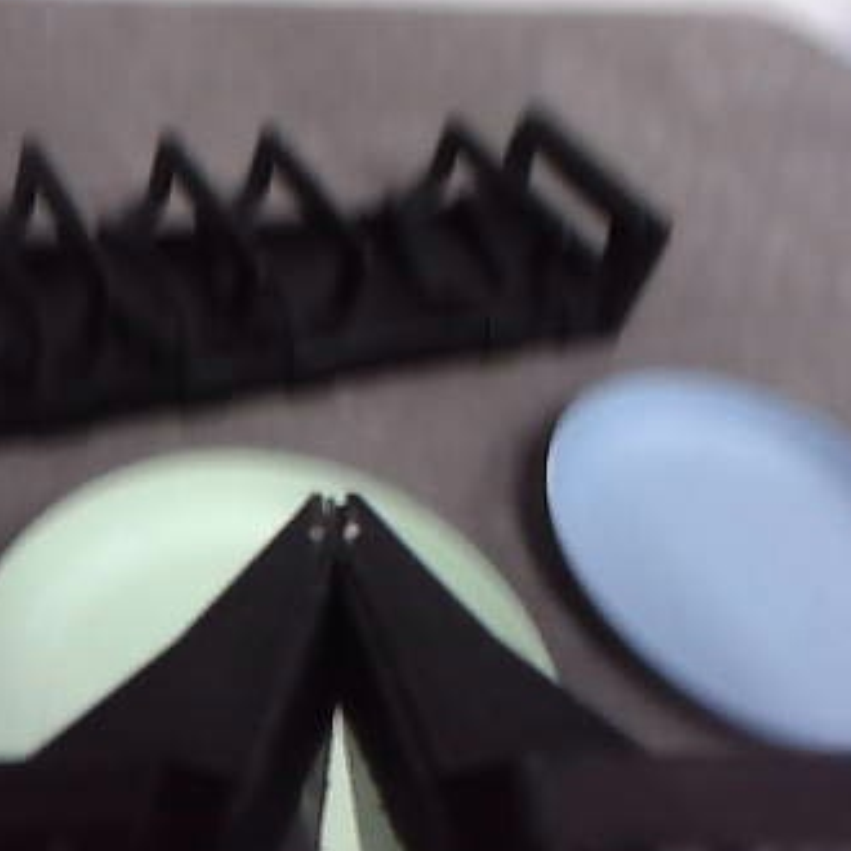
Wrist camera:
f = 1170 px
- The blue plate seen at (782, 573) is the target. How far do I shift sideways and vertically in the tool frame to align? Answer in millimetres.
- 197mm right; 222mm down
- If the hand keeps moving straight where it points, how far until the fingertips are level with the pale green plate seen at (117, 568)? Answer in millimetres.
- approximately 243mm
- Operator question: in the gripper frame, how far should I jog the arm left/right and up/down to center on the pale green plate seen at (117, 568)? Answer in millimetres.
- 78mm left; 165mm down
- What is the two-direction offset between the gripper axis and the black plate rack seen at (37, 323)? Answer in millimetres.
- 123mm left; 107mm down
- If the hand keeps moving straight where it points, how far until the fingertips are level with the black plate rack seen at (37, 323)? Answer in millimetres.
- approximately 335mm
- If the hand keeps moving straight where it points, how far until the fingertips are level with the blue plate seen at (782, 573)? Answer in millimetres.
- approximately 326mm
